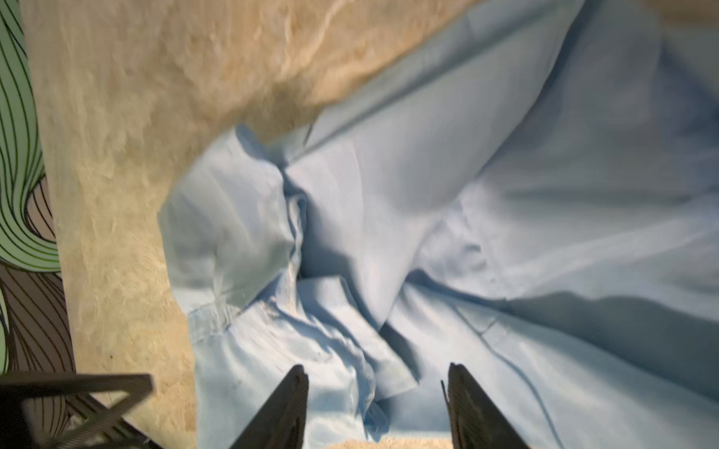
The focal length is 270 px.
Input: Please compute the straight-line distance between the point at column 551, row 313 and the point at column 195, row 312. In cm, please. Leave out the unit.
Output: 30.6
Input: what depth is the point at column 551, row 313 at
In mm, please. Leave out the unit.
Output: 152
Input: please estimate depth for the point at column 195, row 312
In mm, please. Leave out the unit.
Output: 279
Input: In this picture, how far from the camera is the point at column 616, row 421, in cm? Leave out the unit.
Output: 12.0
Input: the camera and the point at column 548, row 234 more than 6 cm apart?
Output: yep
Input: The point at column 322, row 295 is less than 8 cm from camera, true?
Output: nope
